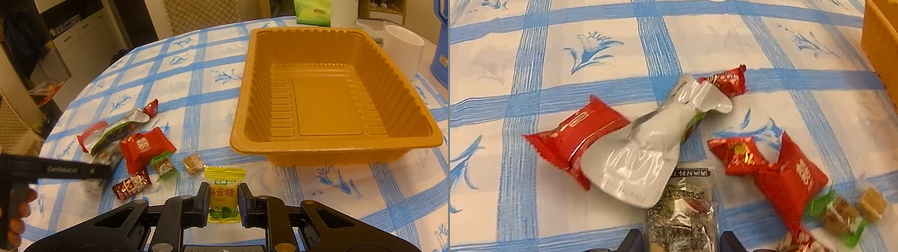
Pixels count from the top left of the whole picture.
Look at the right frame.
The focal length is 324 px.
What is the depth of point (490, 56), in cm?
24.6
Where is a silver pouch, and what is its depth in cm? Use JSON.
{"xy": [643, 153], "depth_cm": 17.4}
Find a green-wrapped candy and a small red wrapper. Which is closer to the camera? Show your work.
Green-wrapped candy: pixel (837, 216), depth ≈ 18.6 cm
Small red wrapper: pixel (724, 82), depth ≈ 23.0 cm
Depths: 18.6 < 23.0
Closer: green-wrapped candy
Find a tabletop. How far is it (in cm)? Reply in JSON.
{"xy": [604, 28], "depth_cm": 28.1}
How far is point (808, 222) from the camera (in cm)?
19.7
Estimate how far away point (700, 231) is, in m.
0.150
